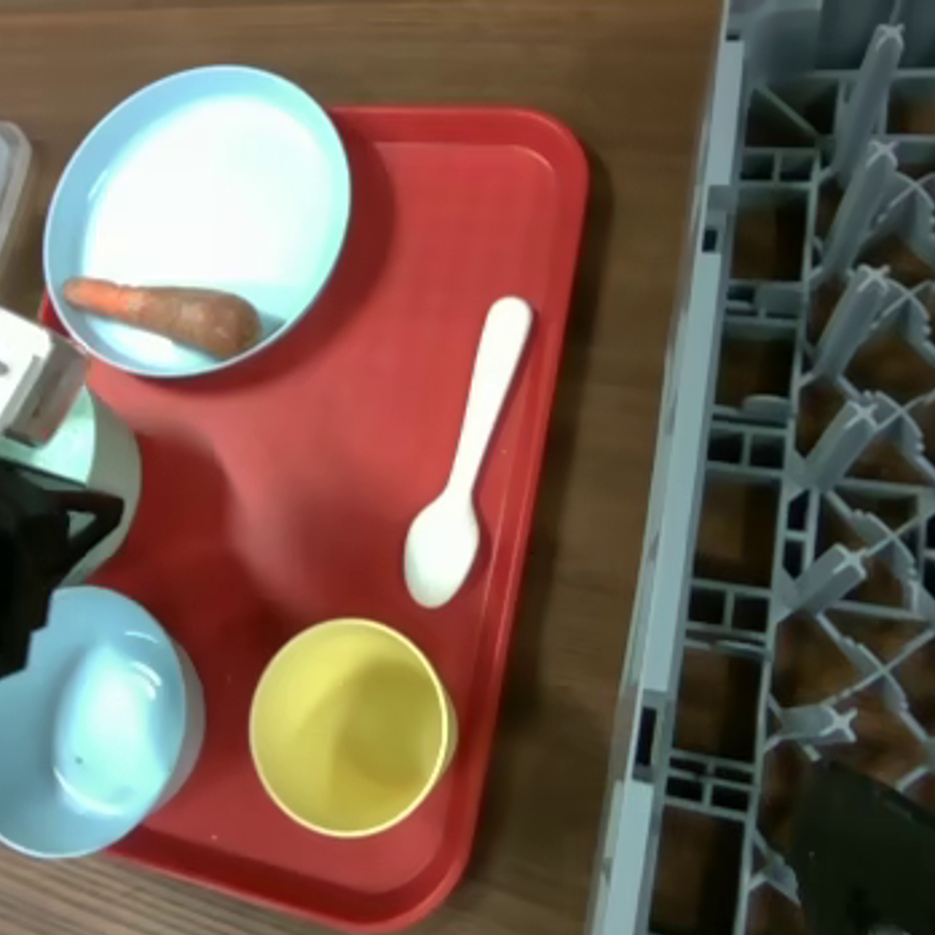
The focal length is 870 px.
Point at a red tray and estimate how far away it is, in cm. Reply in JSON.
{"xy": [298, 446], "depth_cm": 45.0}
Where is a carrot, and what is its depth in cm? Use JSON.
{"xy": [199, 317], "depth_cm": 44.5}
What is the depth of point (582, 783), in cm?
37.1
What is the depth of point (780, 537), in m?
0.359
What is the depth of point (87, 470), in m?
0.377
